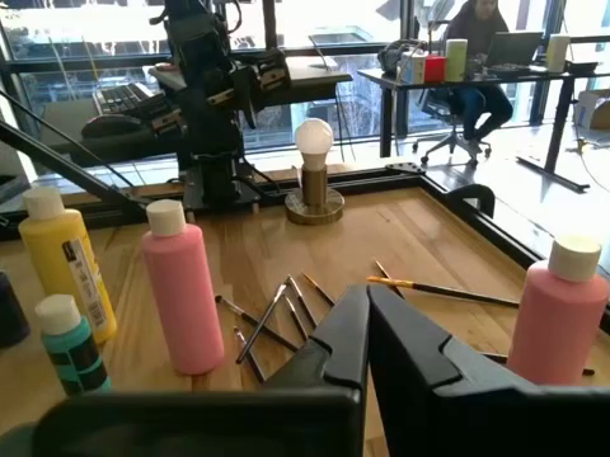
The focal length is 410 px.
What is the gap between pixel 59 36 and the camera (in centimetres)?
319.2

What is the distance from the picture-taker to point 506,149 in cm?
347.3

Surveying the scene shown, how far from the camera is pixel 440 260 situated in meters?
0.534

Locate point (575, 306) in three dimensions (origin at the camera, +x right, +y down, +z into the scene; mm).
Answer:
(166, 48, 240)

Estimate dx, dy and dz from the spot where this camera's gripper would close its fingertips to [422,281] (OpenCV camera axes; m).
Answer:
(0.127, 0.046, 0.390)

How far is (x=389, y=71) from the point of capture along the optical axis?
2.556 m

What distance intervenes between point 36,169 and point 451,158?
332.1 centimetres

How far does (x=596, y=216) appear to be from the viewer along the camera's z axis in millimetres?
2381

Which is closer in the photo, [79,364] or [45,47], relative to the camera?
[79,364]

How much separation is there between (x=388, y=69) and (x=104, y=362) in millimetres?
2551

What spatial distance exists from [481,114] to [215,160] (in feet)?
9.035

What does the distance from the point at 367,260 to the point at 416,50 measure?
7.114 feet

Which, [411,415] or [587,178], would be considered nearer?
[411,415]

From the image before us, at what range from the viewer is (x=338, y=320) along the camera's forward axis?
3.21 inches

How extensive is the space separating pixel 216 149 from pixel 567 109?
290.7 centimetres

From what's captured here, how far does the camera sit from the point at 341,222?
2.132 feet

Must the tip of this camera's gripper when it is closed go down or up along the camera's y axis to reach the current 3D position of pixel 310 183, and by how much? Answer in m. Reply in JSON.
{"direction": "up", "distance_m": 0.089}

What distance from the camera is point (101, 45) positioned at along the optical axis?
3251 mm

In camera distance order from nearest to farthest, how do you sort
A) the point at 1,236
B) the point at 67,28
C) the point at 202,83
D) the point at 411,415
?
the point at 411,415, the point at 202,83, the point at 1,236, the point at 67,28

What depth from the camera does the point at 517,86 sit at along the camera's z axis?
12.047 ft

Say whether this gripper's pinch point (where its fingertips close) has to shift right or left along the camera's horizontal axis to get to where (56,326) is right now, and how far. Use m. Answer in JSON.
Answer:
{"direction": "left", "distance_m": 0.209}

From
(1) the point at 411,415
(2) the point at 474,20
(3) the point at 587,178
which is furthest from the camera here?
(3) the point at 587,178

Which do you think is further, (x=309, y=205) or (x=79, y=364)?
(x=309, y=205)

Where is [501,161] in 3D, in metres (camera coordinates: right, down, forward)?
(1.639, -0.555, 3.313)

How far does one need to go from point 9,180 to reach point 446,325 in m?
3.692

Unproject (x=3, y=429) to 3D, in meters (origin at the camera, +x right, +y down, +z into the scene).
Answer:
(-0.246, 0.165, 0.352)

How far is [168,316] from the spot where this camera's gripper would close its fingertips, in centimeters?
29.1
